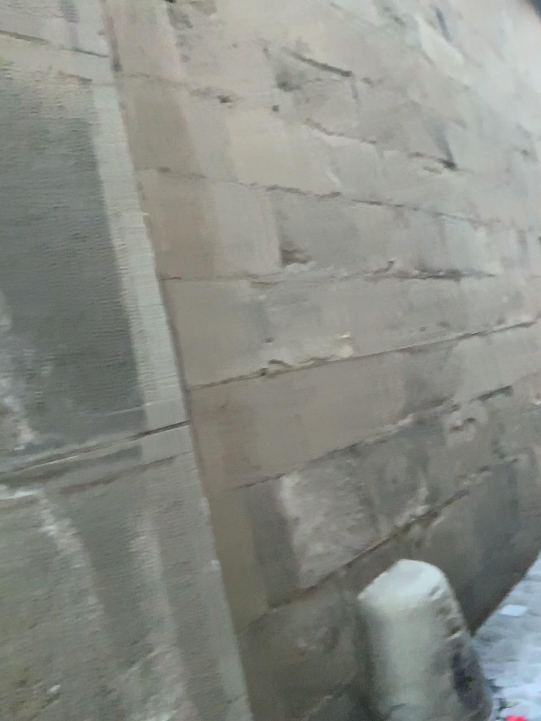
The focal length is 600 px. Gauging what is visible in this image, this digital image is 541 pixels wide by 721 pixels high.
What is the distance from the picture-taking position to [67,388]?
1.21 metres

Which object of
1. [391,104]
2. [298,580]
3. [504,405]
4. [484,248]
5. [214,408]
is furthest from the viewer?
[484,248]

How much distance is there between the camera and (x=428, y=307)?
2527mm

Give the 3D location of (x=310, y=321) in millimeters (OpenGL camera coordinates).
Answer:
(133, 103, -1949)

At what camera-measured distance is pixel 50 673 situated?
1095mm

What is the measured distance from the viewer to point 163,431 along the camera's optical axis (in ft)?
4.41

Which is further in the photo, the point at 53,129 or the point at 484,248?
the point at 484,248

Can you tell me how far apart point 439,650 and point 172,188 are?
5.15 feet

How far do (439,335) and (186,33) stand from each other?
4.99 ft

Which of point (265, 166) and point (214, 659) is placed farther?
point (265, 166)

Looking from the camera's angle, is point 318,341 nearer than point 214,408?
No

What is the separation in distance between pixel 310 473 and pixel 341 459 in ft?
0.53

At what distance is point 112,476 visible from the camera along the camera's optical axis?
1244 mm

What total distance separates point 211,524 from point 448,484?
4.25 feet

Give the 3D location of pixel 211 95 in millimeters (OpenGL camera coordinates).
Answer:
(-177, 787, -1827)

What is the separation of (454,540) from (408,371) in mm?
680

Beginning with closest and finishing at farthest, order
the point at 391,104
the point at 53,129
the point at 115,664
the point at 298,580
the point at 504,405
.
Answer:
the point at 115,664 → the point at 53,129 → the point at 298,580 → the point at 391,104 → the point at 504,405

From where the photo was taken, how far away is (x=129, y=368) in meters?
1.31

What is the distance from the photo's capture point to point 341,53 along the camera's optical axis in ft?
7.97

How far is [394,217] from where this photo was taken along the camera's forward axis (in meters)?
2.47

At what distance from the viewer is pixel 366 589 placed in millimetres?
1897

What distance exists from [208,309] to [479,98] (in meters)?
2.85

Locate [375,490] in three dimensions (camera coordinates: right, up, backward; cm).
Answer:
(36, -47, -203)
